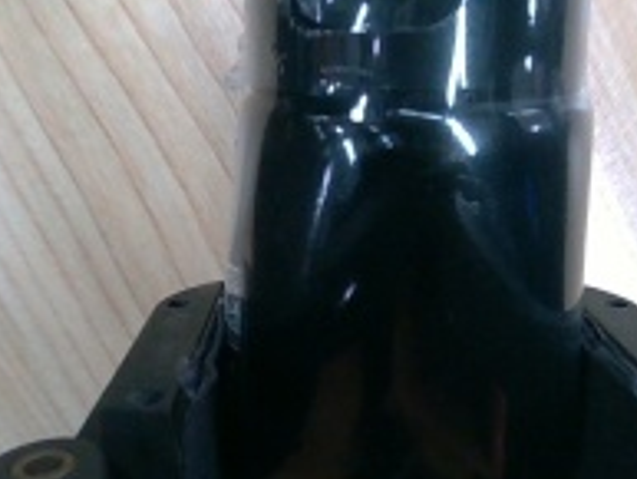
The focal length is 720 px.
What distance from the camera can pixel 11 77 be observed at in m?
0.146

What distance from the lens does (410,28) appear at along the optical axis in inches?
2.95

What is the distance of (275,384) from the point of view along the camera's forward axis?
81 millimetres

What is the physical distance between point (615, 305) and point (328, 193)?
46 millimetres

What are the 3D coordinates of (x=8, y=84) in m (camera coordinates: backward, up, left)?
(-0.146, 0.031, 0.062)

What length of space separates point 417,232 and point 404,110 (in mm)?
13

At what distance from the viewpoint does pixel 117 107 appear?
5.74 inches

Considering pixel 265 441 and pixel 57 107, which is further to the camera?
pixel 57 107

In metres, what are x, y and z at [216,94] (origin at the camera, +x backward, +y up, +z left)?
(-0.146, 0.029, 0.020)

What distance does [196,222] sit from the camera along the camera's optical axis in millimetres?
146

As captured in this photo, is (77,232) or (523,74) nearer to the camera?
(523,74)

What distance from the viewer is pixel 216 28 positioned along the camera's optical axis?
0.146 metres

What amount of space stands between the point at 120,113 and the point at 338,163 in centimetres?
8.2

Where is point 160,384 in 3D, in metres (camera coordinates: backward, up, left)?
(-0.074, -0.015, 0.016)

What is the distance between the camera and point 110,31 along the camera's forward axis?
5.75 inches

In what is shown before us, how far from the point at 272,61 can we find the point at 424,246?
26 millimetres

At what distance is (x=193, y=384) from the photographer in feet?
0.250

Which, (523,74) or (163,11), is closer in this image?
(523,74)

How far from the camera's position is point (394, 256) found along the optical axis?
0.076m

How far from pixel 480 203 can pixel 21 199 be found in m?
0.104
